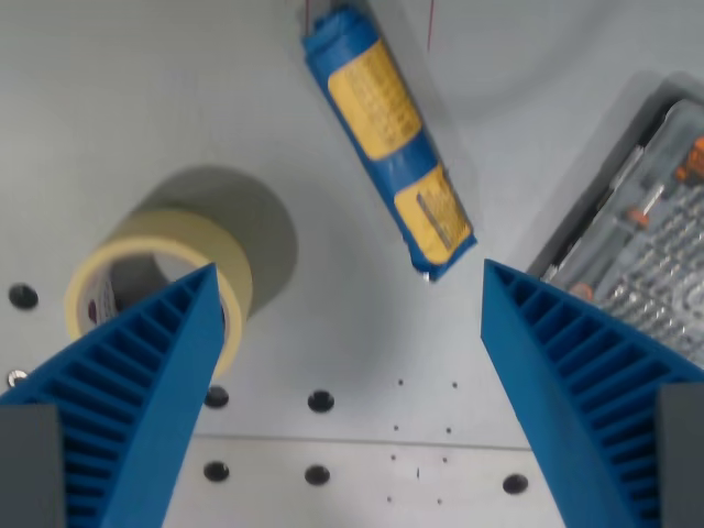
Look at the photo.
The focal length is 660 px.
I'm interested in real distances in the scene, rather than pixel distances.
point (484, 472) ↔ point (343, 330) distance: 15 cm.
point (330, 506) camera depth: 48 cm.
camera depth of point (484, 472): 47 cm.
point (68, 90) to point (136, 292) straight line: 12 cm.
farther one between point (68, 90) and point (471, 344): Point (471, 344).
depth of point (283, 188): 38 cm.
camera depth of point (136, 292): 41 cm.
